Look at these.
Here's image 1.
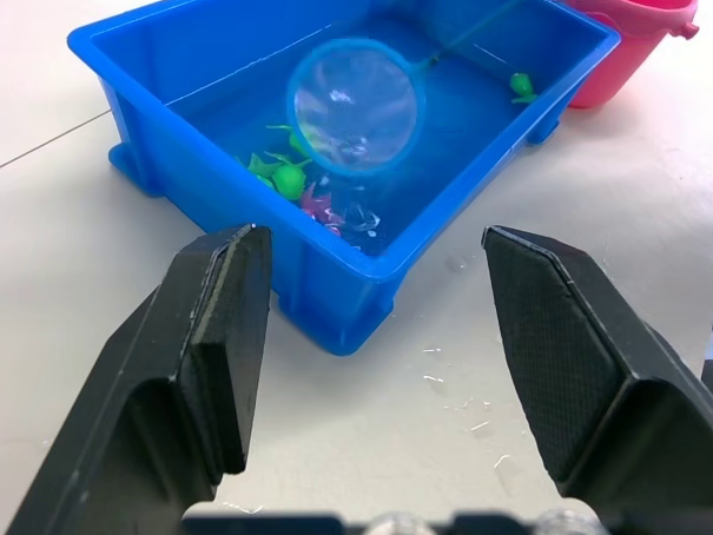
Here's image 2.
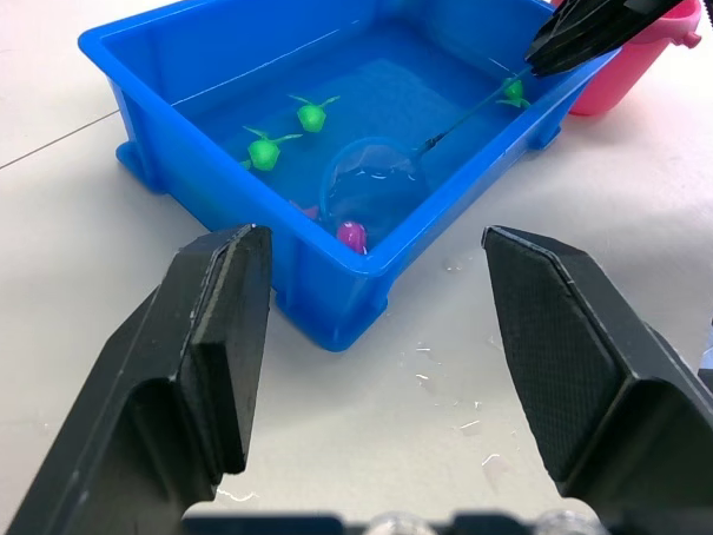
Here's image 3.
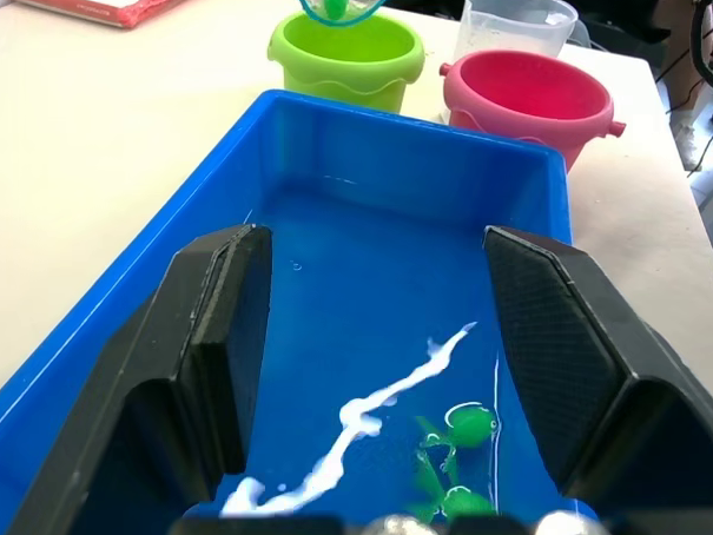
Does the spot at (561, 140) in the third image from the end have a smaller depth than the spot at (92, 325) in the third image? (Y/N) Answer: N
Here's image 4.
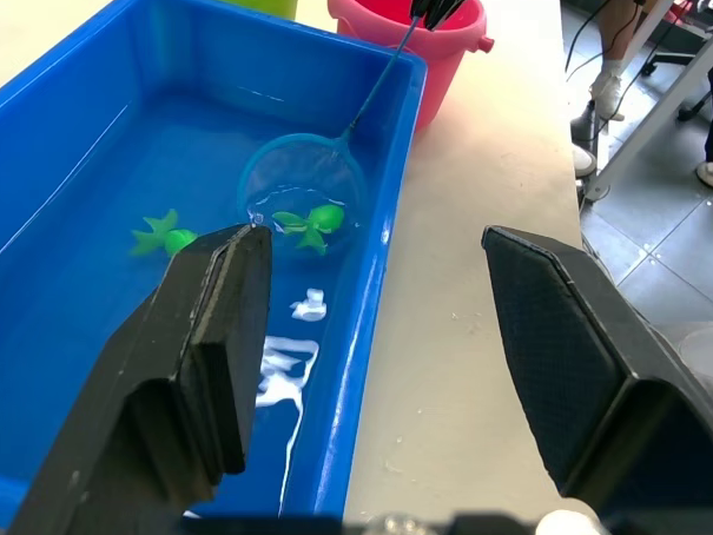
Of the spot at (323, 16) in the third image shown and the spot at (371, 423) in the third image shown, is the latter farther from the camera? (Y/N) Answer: N
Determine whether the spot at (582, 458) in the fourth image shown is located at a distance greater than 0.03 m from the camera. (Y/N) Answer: Y
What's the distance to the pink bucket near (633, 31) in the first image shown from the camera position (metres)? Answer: around 0.318 m
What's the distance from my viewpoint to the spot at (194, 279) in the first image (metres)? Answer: around 0.065 m
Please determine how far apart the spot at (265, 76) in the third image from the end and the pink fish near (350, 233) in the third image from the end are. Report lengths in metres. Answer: around 0.133 m
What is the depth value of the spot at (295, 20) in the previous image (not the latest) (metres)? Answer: around 0.344 m
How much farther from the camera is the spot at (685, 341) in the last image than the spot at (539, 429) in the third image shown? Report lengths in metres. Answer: 0.299 m
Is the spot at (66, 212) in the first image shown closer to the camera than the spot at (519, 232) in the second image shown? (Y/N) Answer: N
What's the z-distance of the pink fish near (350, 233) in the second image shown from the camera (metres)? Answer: around 0.244 m
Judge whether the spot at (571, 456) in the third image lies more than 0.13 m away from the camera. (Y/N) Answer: N
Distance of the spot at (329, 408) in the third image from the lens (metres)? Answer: around 0.211 m
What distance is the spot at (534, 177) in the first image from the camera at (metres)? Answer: around 0.336 m
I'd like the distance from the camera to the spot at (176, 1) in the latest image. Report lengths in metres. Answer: around 0.268 m
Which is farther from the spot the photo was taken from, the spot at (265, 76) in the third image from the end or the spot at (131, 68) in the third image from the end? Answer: the spot at (265, 76) in the third image from the end
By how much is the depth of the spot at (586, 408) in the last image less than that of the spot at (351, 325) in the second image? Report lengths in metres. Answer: 0.159 m
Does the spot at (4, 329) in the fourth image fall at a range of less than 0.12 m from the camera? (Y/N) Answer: N
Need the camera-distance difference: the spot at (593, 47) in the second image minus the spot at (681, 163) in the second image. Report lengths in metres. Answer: around -0.175 m
